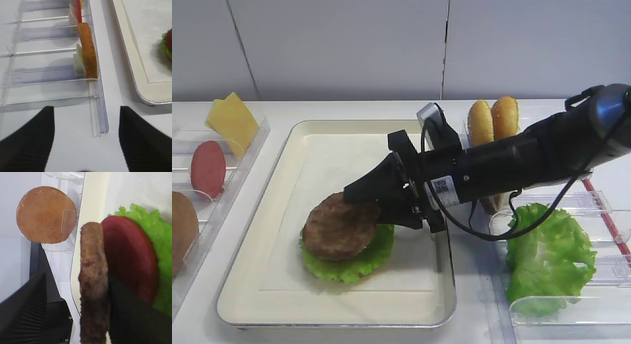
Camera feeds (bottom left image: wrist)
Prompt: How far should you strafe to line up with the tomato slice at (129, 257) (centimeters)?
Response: About 3.8cm to the right.

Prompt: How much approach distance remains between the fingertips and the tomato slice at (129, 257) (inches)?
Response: Roughly 0.8in.

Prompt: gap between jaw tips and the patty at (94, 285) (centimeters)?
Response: About 2.4cm.

